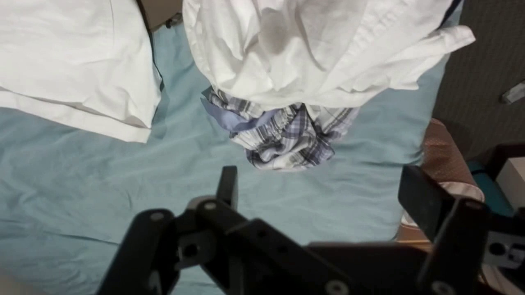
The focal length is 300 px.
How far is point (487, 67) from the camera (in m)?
1.331
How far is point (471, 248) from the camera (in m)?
0.086
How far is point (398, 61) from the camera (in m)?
0.429
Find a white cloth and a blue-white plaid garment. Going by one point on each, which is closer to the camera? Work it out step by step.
White cloth: pixel (285, 52), depth ≈ 33.6 cm
Blue-white plaid garment: pixel (287, 144), depth ≈ 45.2 cm
Compare the depths: 33.6 < 45.2
Answer: white cloth
